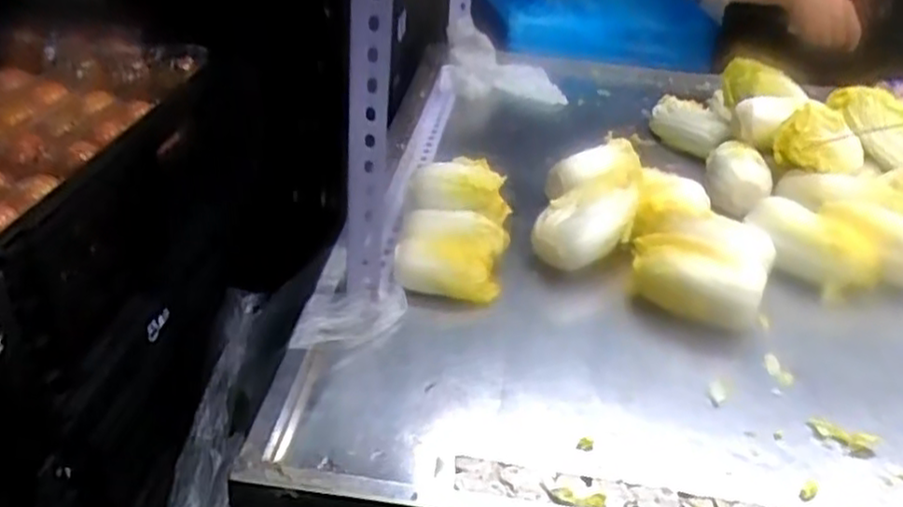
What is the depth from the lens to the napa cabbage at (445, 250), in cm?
78.5
